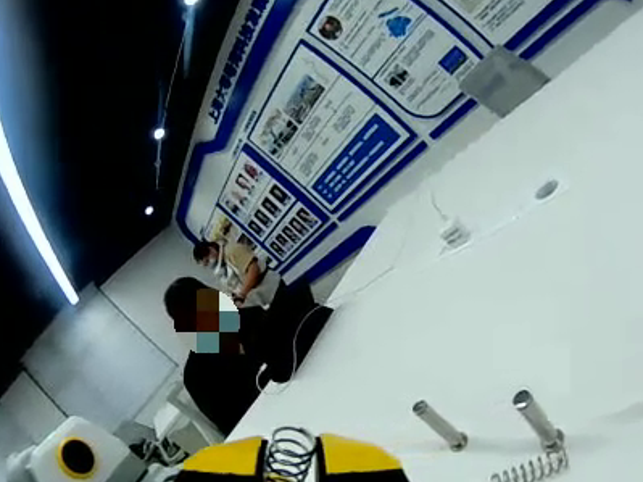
What distance separates the surface at (94, 471) from the surface at (82, 290)?
Answer: 4.93 meters
Which sits closer to the camera, the surface at (94, 471) or the surface at (82, 290), in this frame?
Answer: the surface at (94, 471)
how far is the surface at (294, 47) from the surface at (527, 115) in real life
Answer: 2.01 meters
Relative to the camera, is the surface at (369, 174) farther off than the surface at (395, 62)? Yes or no?
Answer: yes
How far does the camera sit from the surface at (527, 115)?
Answer: 0.69 meters
Tell me the distance between the camera and the surface at (389, 108).
Answer: 2.22 meters
What's the distance to the surface at (294, 47) from the camera position?
Answer: 2.21 meters
